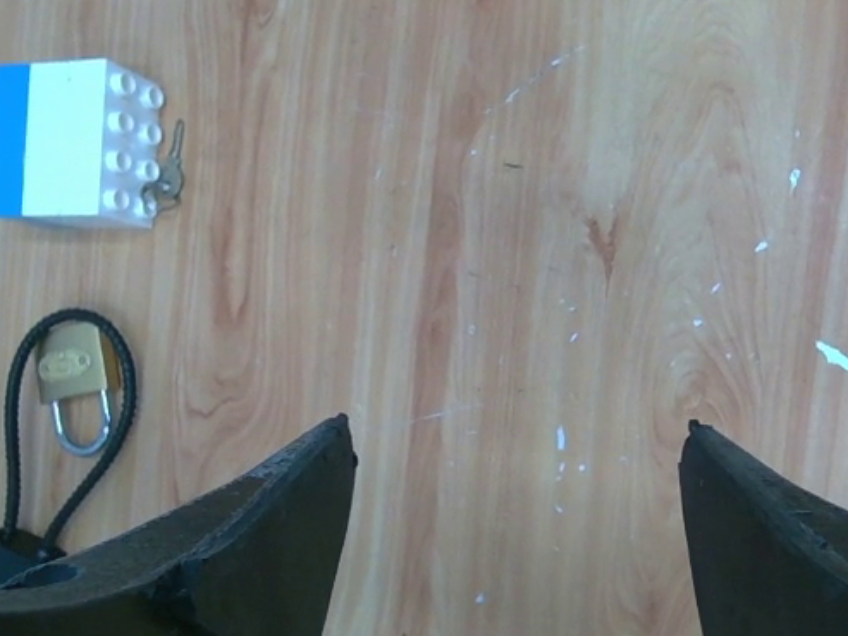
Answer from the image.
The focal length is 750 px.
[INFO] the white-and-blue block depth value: 30 centimeters.
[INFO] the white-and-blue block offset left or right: Left by 18 centimeters.
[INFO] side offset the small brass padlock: Left by 19 centimeters.
